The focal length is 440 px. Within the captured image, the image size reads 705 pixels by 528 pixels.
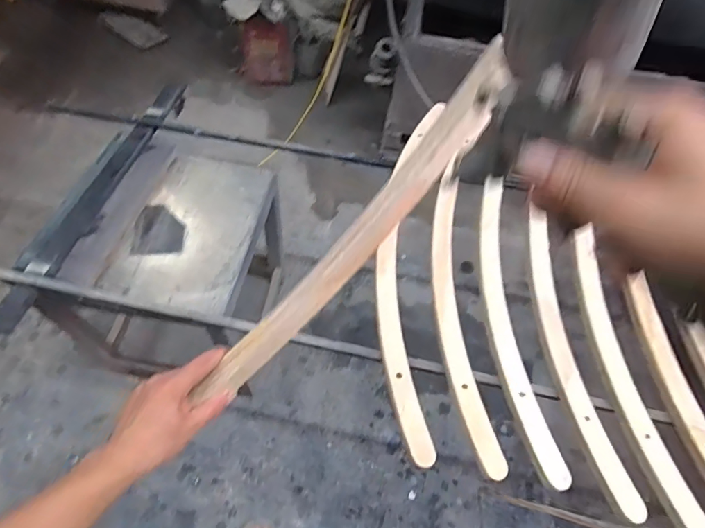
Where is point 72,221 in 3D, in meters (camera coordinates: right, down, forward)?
(-0.609, -0.093, 0.964)

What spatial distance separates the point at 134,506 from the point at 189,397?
1055 millimetres

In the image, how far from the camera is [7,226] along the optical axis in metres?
1.723

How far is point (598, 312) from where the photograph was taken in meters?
0.838

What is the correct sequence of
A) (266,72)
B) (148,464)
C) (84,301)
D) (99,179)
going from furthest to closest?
(266,72)
(99,179)
(84,301)
(148,464)

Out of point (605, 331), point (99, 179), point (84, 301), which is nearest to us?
point (605, 331)

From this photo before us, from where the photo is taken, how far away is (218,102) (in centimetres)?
219.2

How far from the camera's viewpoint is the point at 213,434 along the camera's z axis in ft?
4.613

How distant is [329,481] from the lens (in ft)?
4.434

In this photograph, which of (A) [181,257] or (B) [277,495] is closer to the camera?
(A) [181,257]

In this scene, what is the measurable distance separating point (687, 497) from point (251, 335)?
70.6cm

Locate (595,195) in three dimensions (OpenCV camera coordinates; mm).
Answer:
(113, -32, 206)

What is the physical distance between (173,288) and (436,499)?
99.5 cm

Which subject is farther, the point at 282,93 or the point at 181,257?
the point at 282,93

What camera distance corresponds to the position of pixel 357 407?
148.0 centimetres

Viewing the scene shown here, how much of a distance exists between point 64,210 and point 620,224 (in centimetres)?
109.3

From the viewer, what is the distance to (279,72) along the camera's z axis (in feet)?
7.534

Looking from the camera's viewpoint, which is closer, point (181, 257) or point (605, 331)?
point (605, 331)

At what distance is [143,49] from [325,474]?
240.8 centimetres

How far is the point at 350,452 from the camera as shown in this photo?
140.4 cm

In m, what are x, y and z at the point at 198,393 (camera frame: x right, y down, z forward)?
(-0.172, 0.144, 0.493)

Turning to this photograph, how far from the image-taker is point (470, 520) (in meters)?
1.313

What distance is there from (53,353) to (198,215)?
84.3cm
